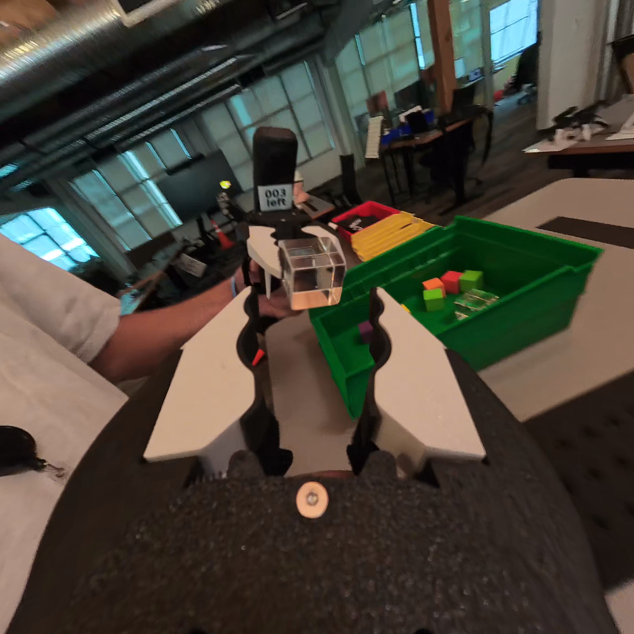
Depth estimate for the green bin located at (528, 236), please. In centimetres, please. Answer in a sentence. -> The green bin located at (528, 236) appears at a camera distance of 32.4cm.
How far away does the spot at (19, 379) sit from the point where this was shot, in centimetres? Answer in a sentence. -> Seen from the camera, the spot at (19, 379) lies at a depth of 22.0cm.
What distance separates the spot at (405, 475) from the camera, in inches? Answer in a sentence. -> The distance between the lens and the spot at (405, 475) is 2.7in.
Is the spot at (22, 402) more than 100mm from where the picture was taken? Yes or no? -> yes
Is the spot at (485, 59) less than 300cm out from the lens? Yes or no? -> no
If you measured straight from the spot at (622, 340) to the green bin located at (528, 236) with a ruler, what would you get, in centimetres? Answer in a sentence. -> The distance separating the spot at (622, 340) and the green bin located at (528, 236) is roughly 14.6cm.
